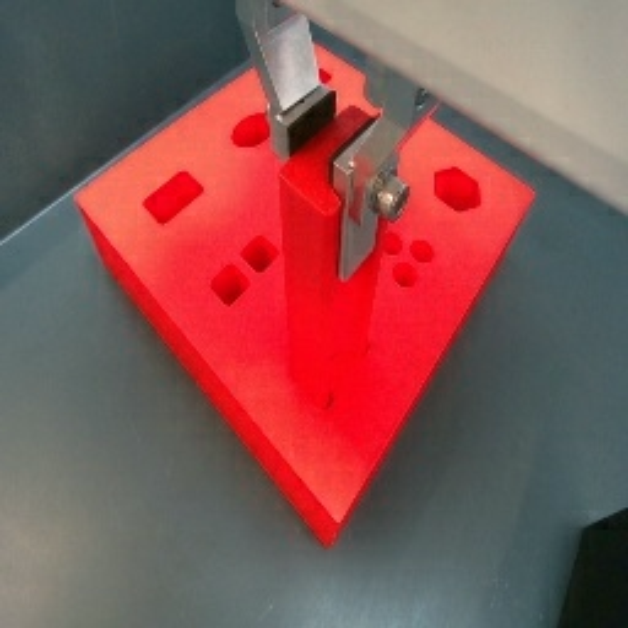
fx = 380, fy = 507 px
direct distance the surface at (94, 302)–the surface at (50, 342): 3 cm
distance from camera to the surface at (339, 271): 14 cm
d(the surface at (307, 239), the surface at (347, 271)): 2 cm
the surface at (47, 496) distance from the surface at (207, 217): 15 cm
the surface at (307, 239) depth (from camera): 13 cm
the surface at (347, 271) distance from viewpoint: 14 cm
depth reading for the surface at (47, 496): 22 cm
